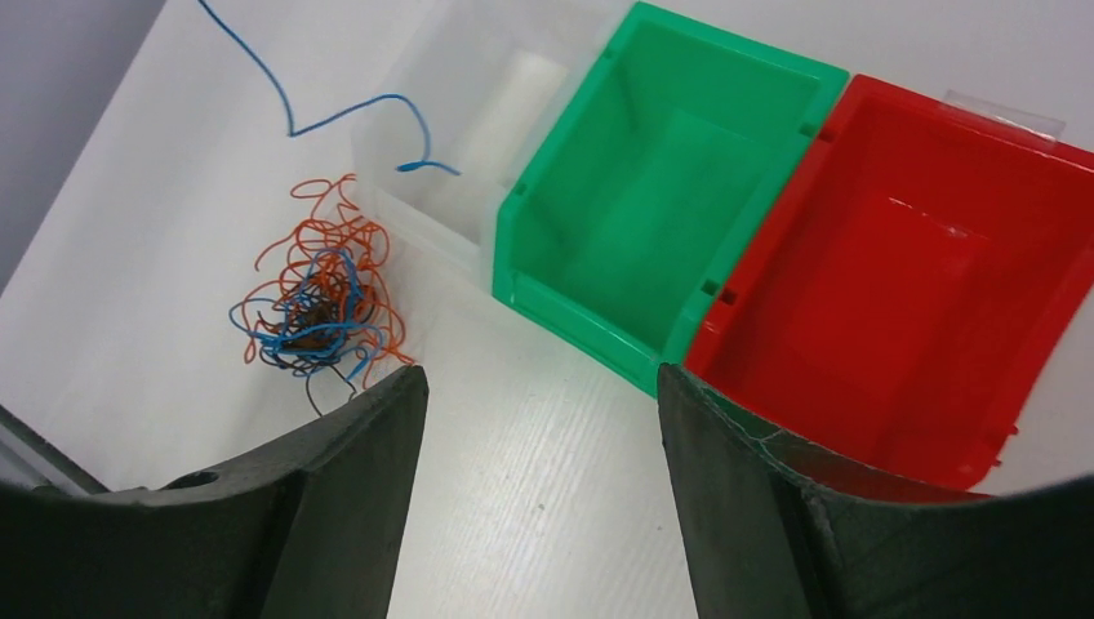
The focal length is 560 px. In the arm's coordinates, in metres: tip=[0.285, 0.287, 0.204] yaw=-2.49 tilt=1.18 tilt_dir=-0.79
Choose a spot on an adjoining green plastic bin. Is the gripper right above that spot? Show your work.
Adjoining green plastic bin: pixel (636, 205)
Going straight down, the gripper lands at: (638, 425)
Gap right in the picture: about 0.005 m
Gap up in the picture: about 0.138 m
Picture right, in the arm's axes = (cos(yaw), sin(yaw)) = (cos(-2.49), sin(-2.49)) = (-0.795, -0.606)
Picture up, in the arm's axes = (-sin(yaw), cos(yaw)) = (0.606, -0.795)
Move = gap right * picture right + gap up * picture up = 0.005 * (-0.795, -0.606) + 0.138 * (0.606, -0.795) = (0.080, -0.113) m
Target = tip + move = (0.285, 0.287) + (0.080, -0.113) = (0.365, 0.174) m
Length of the move = sqrt(0.080^2 + (-0.113)^2) = 0.138 m
Lined up (within 0.02 m)? 0.138 >= 0.02, so no
